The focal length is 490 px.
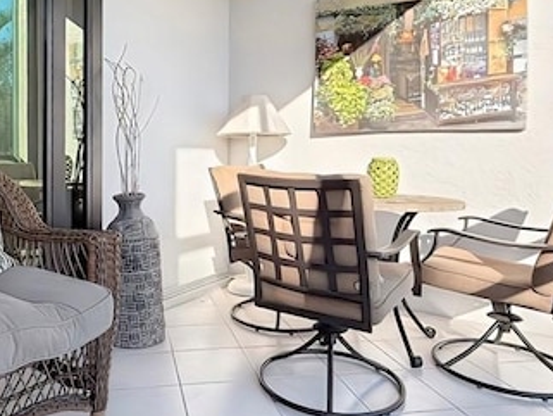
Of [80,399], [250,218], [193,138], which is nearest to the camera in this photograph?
[80,399]

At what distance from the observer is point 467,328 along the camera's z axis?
304 centimetres

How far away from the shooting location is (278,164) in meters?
3.72

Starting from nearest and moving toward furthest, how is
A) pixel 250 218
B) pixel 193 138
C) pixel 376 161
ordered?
pixel 250 218 → pixel 376 161 → pixel 193 138

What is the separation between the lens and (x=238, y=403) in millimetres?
1987

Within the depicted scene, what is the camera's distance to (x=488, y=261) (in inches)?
99.4

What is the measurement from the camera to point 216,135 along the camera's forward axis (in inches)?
148

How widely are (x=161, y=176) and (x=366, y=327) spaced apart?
1841mm

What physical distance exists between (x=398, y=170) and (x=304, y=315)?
1.43 metres

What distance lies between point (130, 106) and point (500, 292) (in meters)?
2.20

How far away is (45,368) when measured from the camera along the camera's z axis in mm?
1597

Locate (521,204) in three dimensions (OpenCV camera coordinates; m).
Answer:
(1.35, -0.03, 2.96)

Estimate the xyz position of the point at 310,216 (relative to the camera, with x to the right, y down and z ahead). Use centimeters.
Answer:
(12, 3, 182)

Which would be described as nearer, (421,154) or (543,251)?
(543,251)

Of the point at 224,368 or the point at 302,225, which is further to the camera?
the point at 224,368

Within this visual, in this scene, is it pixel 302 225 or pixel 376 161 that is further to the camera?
pixel 376 161

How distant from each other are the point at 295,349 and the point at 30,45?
198 cm

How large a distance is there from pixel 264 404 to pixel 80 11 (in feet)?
6.99

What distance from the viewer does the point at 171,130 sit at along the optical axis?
328cm

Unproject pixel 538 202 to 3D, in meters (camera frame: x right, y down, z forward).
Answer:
(1.43, -0.04, 2.92)

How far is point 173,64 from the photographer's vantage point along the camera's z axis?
327cm

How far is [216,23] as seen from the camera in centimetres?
372

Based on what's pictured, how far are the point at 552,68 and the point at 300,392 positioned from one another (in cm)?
218
